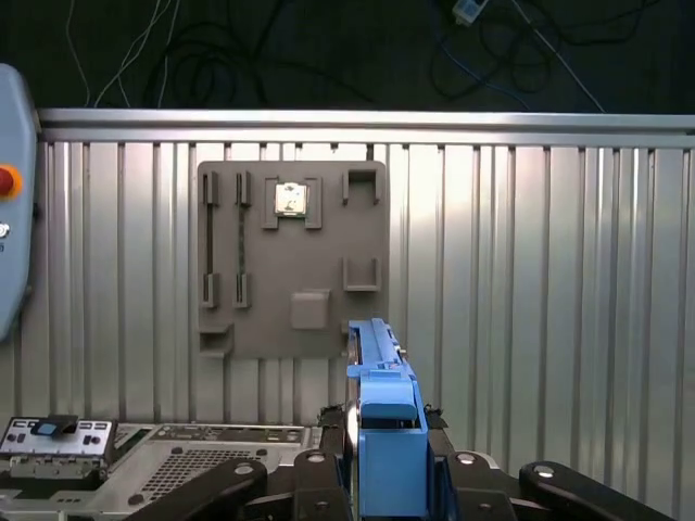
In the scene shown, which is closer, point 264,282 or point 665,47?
point 264,282

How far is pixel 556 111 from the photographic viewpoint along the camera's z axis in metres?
1.27

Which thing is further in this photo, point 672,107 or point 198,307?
point 672,107

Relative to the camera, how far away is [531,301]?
481 millimetres

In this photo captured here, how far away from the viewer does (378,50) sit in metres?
1.26

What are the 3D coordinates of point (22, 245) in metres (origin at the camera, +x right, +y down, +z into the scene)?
(-0.341, -0.021, 0.445)

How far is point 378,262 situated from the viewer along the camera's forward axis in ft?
1.52

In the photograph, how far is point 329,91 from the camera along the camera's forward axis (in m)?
1.26

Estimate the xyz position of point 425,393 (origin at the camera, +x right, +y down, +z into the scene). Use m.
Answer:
(0.087, 0.144, 0.483)

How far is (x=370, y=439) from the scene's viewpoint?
0.13 metres

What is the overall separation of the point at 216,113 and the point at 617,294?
0.49 m

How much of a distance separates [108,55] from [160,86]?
0.19 meters

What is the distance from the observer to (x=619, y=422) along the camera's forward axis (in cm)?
48.3

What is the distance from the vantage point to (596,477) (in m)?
0.48

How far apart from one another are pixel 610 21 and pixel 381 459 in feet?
5.16

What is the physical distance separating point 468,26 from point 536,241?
40.98 inches

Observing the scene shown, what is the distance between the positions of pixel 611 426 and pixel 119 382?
0.56 meters

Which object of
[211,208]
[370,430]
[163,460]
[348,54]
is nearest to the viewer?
[370,430]

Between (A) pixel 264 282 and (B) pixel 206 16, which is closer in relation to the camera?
(A) pixel 264 282

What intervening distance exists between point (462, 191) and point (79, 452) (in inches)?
17.30

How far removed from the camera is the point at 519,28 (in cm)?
125.5

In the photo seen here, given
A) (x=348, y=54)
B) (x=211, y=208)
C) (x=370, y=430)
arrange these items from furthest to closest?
(x=348, y=54) > (x=211, y=208) > (x=370, y=430)

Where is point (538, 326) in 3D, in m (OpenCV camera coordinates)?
(0.214, 0.068, 0.481)
